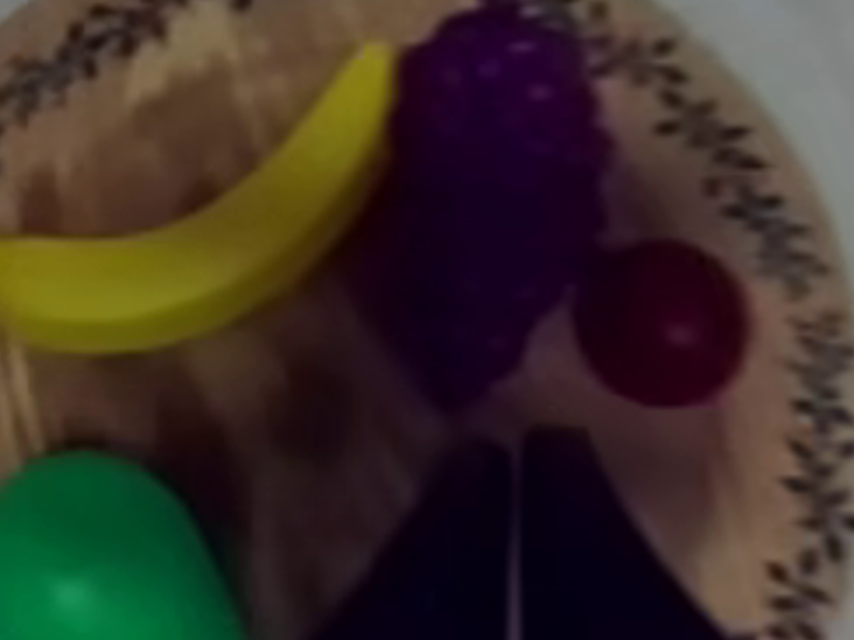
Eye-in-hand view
Would the small red fruit near (659, 306) be too wide to fit between fingers spread 4.6 in apart? No
Using the wrist camera's axes, express the position of the banana near (96, 295) relative to the small red fruit near (659, 306) as left/right, up/down and forward/back distances. Use inches. Left: 5.9 in; up: 0.1 in; back: 0.8 in
Which side of the image would the round wooden board near (134, 85) move toward on its way to the small red fruit near (659, 306), the left or the right? Right
To head to the banana, should the round wooden board near (134, 85) move down or up in the image? Down
